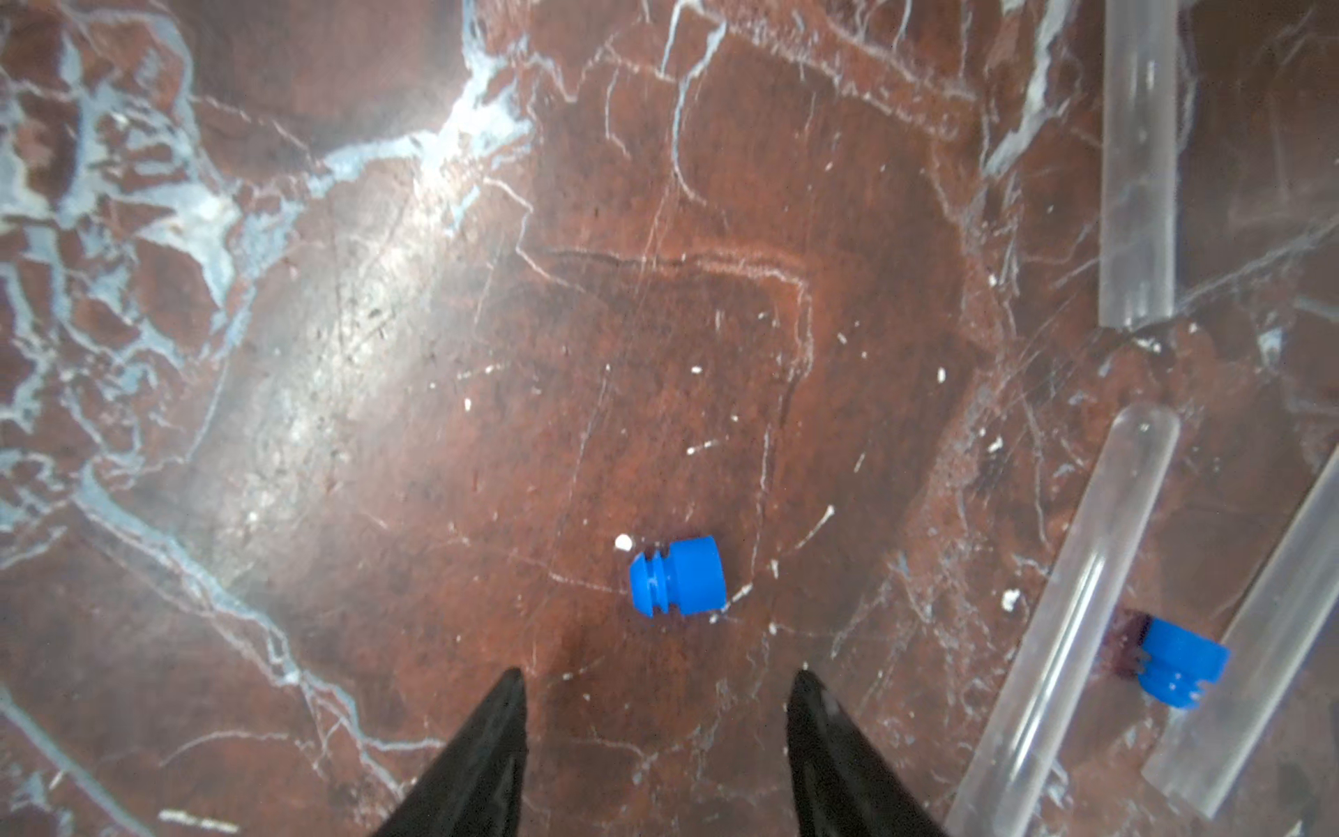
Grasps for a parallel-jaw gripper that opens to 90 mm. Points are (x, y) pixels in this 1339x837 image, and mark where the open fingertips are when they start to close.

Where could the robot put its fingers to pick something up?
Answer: [[669, 493], [683, 656]]

